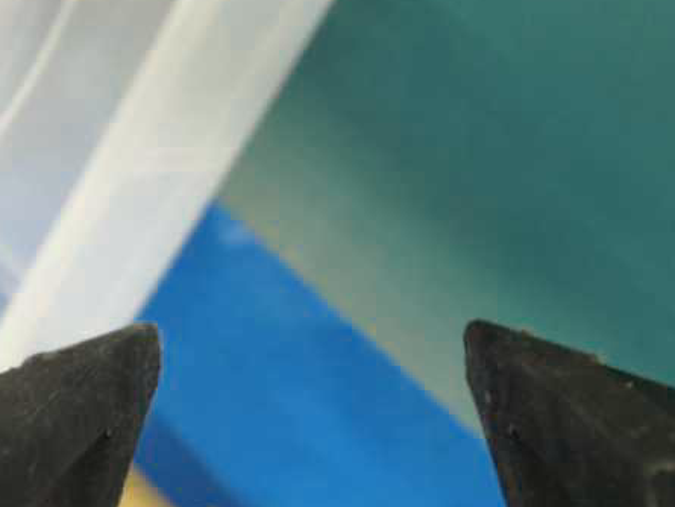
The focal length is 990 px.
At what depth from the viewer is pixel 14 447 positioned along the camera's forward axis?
0.101m

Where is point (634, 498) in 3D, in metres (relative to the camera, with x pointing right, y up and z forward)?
(0.028, -0.023, 0.093)

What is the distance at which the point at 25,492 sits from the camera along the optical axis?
0.105 m

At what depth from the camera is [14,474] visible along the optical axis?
10.2cm

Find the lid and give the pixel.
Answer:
[131, 143]

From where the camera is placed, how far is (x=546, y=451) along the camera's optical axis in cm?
12.1

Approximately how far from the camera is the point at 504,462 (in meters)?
0.138

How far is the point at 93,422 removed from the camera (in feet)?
0.415

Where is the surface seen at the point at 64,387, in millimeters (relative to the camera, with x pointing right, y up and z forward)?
(-33, -16, 116)

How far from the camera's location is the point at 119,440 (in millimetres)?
138

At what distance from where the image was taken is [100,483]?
0.430 ft
